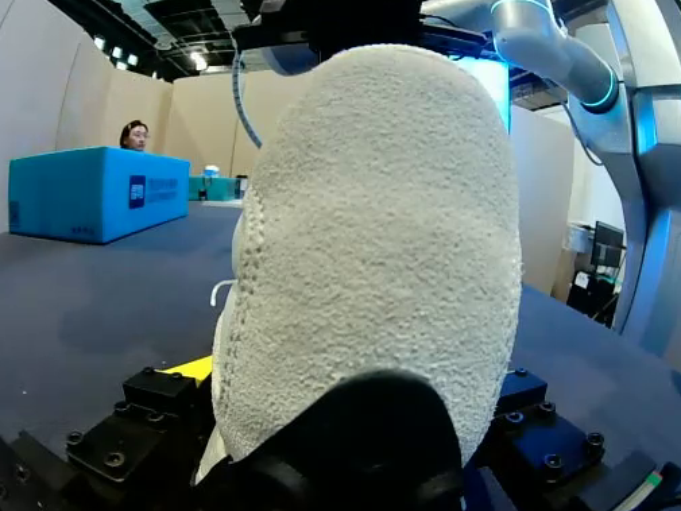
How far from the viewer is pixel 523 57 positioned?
1.003 ft

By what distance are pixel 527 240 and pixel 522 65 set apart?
2.388m

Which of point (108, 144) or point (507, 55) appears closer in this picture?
point (507, 55)

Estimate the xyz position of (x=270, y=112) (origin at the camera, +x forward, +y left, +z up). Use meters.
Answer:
(2.165, 0.596, 1.217)

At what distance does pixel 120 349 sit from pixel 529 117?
2946 millimetres

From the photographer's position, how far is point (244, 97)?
7.041 feet

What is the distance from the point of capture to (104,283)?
199mm

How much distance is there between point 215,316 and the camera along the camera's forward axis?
19.5cm

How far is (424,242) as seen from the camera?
0.170ft

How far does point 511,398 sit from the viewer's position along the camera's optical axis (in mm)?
64

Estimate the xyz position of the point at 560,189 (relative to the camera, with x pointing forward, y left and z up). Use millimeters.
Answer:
(2119, -2146, 629)

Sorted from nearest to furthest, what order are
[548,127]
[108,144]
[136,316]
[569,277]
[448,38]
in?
1. [448,38]
2. [136,316]
3. [108,144]
4. [548,127]
5. [569,277]

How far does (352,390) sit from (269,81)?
2643mm

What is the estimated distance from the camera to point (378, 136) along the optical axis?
54mm

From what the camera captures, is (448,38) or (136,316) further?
(136,316)

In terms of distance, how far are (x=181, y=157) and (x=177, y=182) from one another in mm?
2179

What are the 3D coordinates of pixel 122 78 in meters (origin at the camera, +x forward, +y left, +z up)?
(1.560, 1.898, 1.525)

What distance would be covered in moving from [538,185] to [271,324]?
2853 mm

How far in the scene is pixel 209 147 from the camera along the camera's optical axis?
224.8cm

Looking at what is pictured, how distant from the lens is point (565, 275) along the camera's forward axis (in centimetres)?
222.4

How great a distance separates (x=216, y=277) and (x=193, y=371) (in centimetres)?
21.0

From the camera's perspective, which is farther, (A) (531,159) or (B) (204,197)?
(A) (531,159)

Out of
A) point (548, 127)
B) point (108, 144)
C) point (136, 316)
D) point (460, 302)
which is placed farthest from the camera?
point (548, 127)
